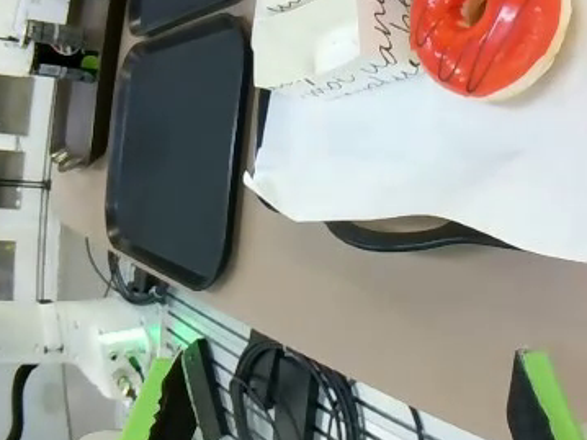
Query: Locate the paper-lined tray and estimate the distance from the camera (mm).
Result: (496, 144), 295 mm
